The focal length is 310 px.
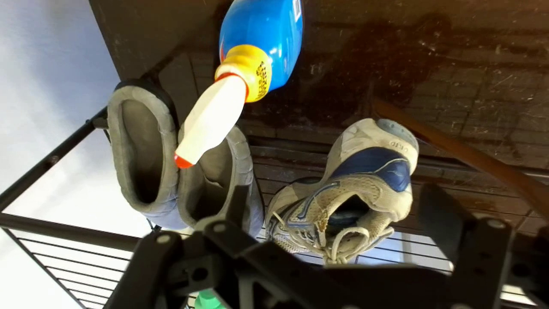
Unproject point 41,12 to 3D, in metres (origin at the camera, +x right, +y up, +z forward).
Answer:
(-0.499, 0.308, 0.673)

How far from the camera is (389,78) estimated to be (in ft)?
1.533

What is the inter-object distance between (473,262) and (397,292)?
0.078 feet

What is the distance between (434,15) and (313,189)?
0.268 meters

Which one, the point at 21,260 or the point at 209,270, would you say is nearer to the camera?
the point at 209,270

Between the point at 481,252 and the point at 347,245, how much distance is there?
26.3 centimetres

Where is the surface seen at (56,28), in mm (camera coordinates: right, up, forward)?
(-494, 288, 710)

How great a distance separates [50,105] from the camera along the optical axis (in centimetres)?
72.9

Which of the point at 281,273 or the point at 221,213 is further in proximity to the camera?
the point at 221,213

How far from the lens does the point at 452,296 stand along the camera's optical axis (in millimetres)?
74

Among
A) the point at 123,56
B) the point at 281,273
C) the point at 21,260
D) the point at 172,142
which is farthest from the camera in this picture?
the point at 21,260

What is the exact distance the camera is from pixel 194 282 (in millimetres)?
113

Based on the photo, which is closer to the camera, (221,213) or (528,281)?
(528,281)

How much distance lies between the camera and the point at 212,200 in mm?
444

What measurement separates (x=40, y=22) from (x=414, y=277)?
33.87 inches

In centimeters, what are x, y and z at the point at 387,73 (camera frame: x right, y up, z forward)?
(16.4, 12.2, 46.3)

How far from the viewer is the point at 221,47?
13.57 inches

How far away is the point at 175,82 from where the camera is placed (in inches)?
22.20

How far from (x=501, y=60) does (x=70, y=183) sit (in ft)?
3.117

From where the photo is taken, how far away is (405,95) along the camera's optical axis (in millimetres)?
479

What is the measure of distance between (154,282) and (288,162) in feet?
1.802

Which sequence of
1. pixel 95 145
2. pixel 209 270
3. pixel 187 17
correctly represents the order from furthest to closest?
pixel 95 145 → pixel 187 17 → pixel 209 270

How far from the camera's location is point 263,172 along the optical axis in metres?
0.671
